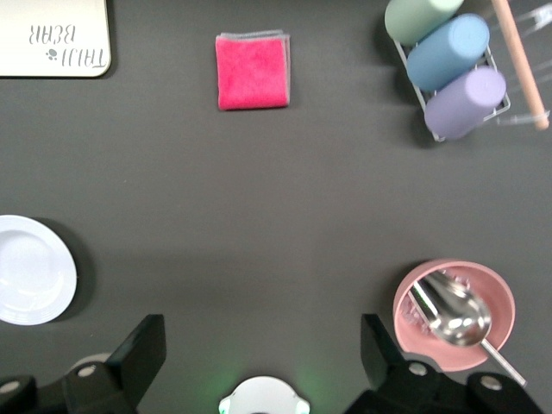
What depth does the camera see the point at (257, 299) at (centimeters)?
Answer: around 65.4 cm
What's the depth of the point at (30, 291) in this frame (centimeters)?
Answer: around 65.9 cm
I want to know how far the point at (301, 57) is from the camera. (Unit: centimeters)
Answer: around 56.4 cm
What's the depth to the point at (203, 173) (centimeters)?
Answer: around 61.1 cm
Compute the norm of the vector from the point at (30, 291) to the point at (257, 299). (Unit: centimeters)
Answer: around 45.3 cm
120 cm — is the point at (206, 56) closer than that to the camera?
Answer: yes
